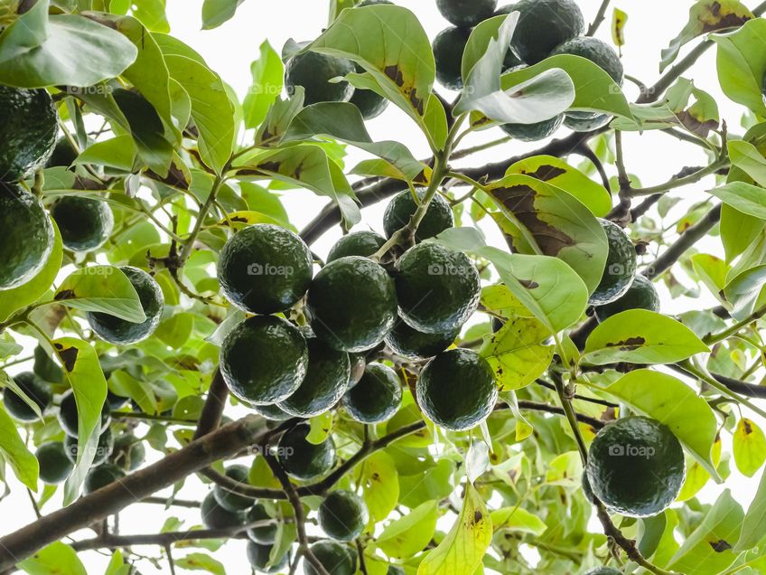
point 367,26 vs point 67,349 closest: point 367,26
point 484,80 vs the green avocado @ 636,466 closest: point 484,80
the green leaf @ 641,340 vs point 26,238 closest: point 26,238
the green leaf @ 641,340 to point 367,26 straight line: 13.1 in
the green avocado @ 636,466 to point 484,80 straight line: 15.0 in
